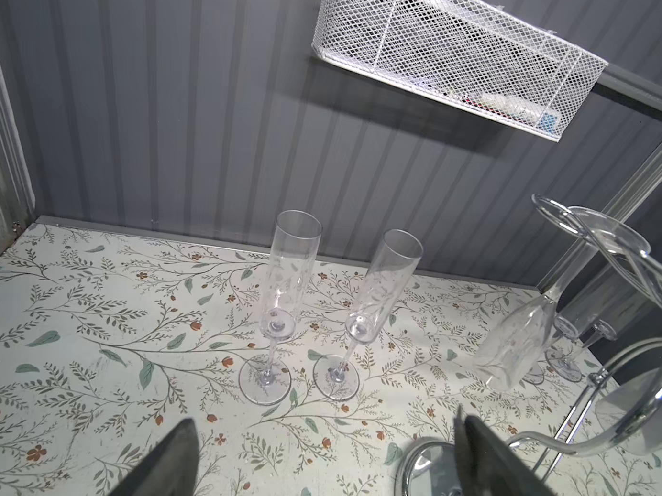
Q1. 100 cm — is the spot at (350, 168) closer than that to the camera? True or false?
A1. true

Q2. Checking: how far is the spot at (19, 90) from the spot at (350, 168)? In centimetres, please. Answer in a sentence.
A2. The direct distance between the spot at (19, 90) and the spot at (350, 168) works out to 51.7 cm.

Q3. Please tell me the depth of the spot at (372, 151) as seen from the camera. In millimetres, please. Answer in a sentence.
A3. Seen from the camera, the spot at (372, 151) lies at a depth of 601 mm.

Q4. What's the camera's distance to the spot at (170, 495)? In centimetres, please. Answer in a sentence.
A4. From the viewpoint of this photo, the spot at (170, 495) is 7.6 cm away.

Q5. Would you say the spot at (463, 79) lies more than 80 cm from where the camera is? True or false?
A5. false

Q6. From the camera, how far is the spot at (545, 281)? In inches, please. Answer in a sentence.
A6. In camera coordinates, the spot at (545, 281) has a depth of 35.2 in.

